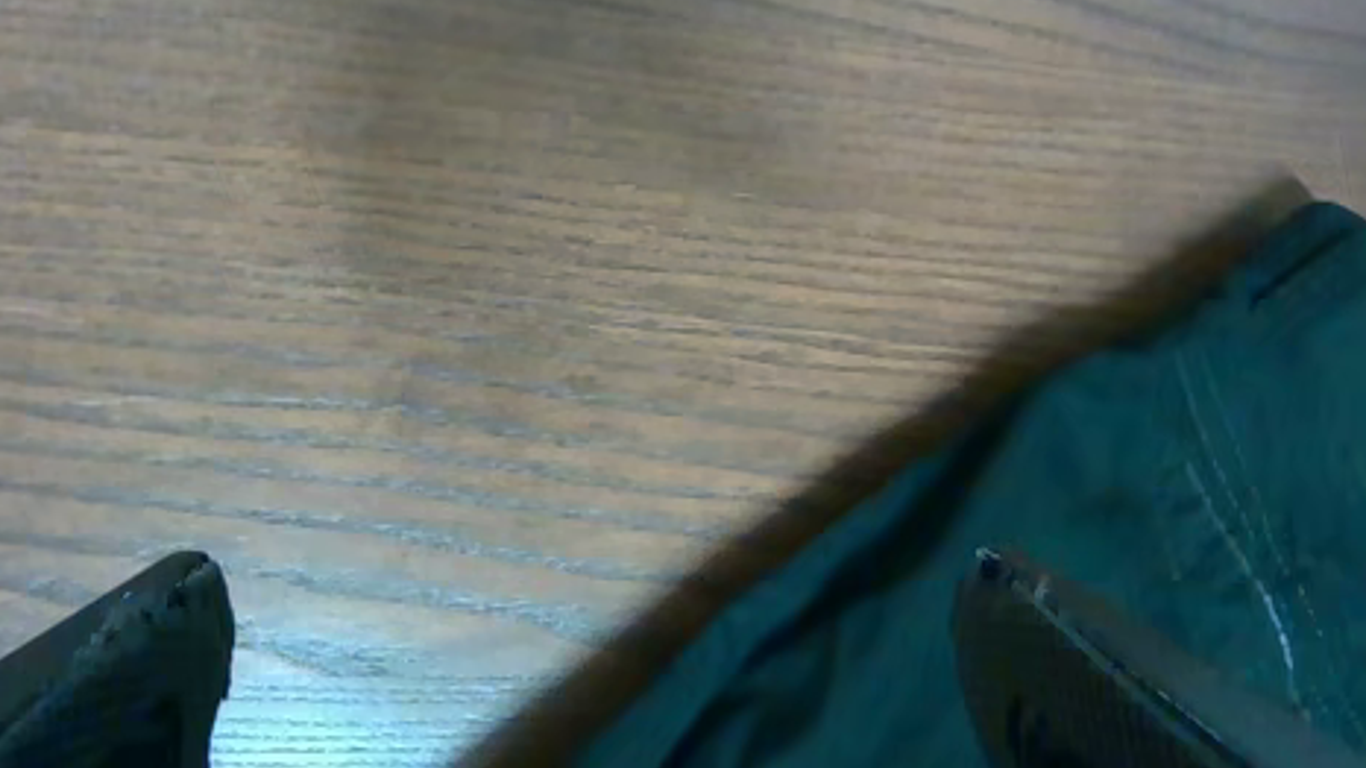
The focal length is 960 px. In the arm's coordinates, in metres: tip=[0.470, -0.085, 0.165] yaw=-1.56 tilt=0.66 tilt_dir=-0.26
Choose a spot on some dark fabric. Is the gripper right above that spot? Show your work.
Dark fabric: at (1217, 470)
Spot straight below the gripper: (463, 491)
Error right in the image ~ 0.235 m
Error up in the image ~ 0.005 m
Image right, in the arm's axes = (cos(yaw), sin(yaw)) = (cos(-1.56), sin(-1.56)) = (0.011, -1.000)
Image up, in the arm's axes = (-sin(yaw), cos(yaw)) = (1.000, 0.011)
Move = error right * image right + error up * image up = 0.235 * (0.011, -1.000) + 0.005 * (1.000, 0.011) = (0.008, -0.235) m
New position = tip + move = (0.470, -0.085) + (0.008, -0.235) = (0.478, -0.320) m
Length of the move = sqrt(0.008**2 + (-0.235)**2) = 0.235 m
Lined up (within 0.02 m)? 0.235 >= 0.02, so no
